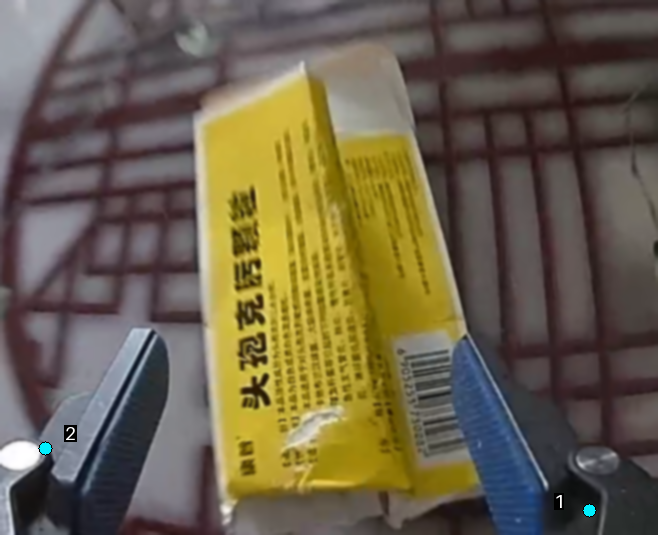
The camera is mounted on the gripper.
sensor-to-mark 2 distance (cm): 8
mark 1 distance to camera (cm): 7
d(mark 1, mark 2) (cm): 8
